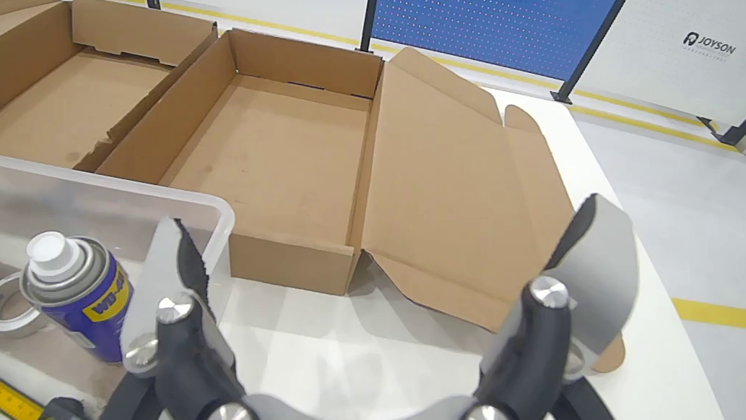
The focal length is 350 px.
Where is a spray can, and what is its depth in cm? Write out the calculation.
Location: (72, 278)
Edges: (57, 323), (112, 256)
Size in pixels = sqrt((112 - 57)^2 + (323 - 256)^2) = 87 px
Physical size: about 4.4 cm
Distance from the camera = focal length * physical size / size in pixels = 350 * 4.4 / 87 = 17.7 cm
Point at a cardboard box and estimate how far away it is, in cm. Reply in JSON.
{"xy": [332, 154], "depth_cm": 41.5}
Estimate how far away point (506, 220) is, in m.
0.366
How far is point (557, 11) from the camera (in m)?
2.082
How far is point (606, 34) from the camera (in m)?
2.123
